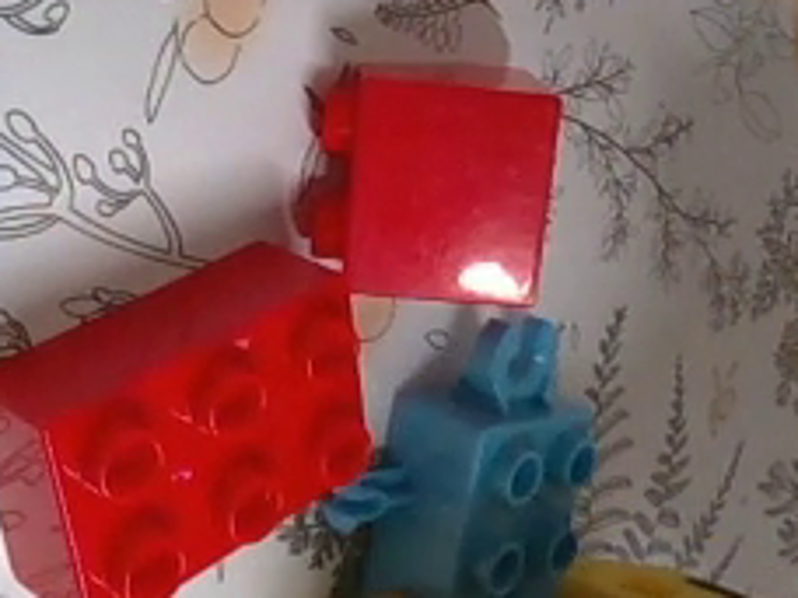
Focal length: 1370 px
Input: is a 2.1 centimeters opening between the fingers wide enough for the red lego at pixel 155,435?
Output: Nope.
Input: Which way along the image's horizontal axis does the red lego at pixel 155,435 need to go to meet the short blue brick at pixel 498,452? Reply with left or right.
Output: right
